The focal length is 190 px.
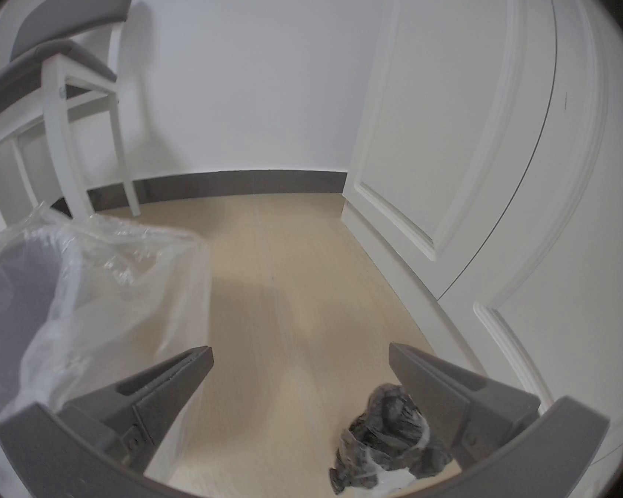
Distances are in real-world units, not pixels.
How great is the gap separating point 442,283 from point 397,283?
0.406 ft

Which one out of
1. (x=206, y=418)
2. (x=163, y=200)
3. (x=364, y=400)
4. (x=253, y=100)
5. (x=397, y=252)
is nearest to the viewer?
(x=206, y=418)

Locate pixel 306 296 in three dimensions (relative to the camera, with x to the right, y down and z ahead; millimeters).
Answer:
(-10, 96, 378)

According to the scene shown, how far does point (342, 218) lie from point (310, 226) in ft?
0.388

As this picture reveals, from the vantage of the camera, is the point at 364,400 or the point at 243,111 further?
the point at 243,111

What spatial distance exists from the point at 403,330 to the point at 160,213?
2.454 ft

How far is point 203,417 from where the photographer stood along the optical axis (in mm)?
182

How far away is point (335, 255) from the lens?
0.491 metres

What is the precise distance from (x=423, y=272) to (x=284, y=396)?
31.0 centimetres

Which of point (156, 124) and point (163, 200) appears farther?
point (163, 200)

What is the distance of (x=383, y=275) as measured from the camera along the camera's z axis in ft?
1.495

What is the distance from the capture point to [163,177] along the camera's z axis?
1.698 feet

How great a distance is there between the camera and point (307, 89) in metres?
0.513

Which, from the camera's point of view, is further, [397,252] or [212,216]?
[212,216]

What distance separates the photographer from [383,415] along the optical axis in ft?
0.392

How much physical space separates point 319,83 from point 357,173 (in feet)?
1.146

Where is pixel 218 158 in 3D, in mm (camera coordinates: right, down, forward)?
(-305, -305, 564)

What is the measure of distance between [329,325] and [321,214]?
1.316ft

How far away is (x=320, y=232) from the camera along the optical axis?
559 millimetres

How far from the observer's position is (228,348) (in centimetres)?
26.9

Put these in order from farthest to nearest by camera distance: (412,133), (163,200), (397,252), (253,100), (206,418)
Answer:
(163,200) → (253,100) → (397,252) → (412,133) → (206,418)

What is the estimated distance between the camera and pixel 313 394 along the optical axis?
239mm

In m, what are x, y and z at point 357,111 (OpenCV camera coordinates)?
(0.174, -0.502, 0.609)
